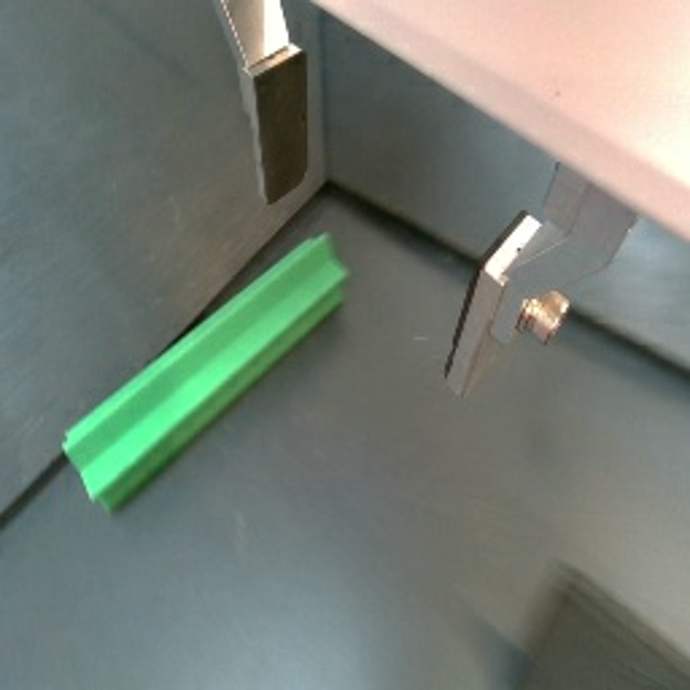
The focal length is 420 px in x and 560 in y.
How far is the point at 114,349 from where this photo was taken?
22.5 cm

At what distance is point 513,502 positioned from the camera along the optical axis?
19.0 cm

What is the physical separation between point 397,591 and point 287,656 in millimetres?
48

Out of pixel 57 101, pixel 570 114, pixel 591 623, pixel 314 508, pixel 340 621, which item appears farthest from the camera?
pixel 57 101

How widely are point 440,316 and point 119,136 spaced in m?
0.196

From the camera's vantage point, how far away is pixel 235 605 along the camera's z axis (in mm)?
177

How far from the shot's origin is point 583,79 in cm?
6.0

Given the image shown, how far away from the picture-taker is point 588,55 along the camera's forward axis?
60 mm

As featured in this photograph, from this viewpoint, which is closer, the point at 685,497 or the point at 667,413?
the point at 685,497

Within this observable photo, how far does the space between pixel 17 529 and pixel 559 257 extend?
0.242 metres

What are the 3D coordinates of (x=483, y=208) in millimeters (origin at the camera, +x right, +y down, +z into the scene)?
(89, -63, 254)

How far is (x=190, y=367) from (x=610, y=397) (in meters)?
0.213

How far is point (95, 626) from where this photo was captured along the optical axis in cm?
17.6

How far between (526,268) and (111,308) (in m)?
0.207

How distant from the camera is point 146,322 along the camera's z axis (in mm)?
234

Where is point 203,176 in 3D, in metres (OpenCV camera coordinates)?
(-0.081, -0.078, 0.256)

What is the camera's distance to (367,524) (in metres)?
0.190

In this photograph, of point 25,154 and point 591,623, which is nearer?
point 591,623

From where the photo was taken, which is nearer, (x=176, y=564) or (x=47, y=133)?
(x=176, y=564)

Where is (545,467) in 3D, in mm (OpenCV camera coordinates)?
(98, 42, 197)

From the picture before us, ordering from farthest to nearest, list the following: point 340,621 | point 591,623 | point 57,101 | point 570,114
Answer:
point 57,101, point 340,621, point 591,623, point 570,114

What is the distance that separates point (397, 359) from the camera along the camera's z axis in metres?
0.235

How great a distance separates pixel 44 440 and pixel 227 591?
0.360 ft
